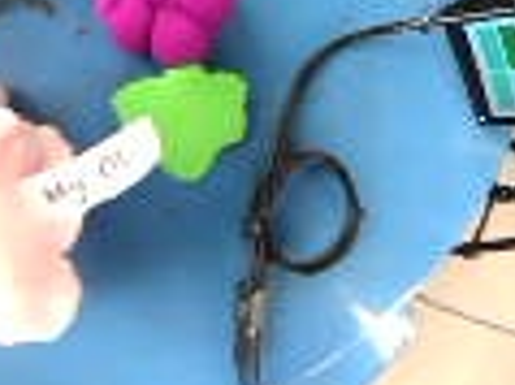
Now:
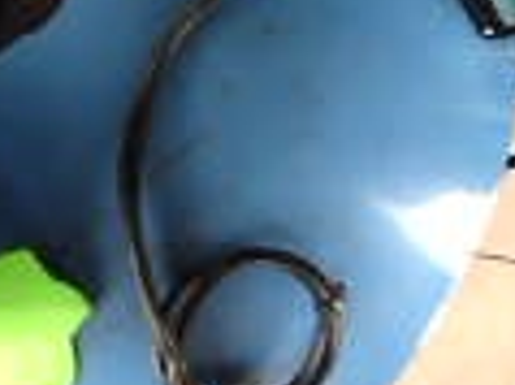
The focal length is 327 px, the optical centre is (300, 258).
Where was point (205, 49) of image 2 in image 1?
[342, 62]
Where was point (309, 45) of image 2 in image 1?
[385, 85]
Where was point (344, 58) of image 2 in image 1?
[399, 100]
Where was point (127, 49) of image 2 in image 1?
[313, 43]
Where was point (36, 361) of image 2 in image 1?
[210, 138]
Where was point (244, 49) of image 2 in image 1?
[358, 72]
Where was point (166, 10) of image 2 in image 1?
[333, 37]
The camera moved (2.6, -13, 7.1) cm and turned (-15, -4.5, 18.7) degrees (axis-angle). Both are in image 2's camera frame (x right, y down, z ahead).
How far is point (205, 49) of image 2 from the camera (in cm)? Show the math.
Match in image 1: (342, 62)
Lens distortion: too large to triangulate
Depth ~ 10.8 cm
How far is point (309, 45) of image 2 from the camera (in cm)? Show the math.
Match in image 1: (385, 85)
Lens distortion: too large to triangulate
Depth ~ 13.0 cm
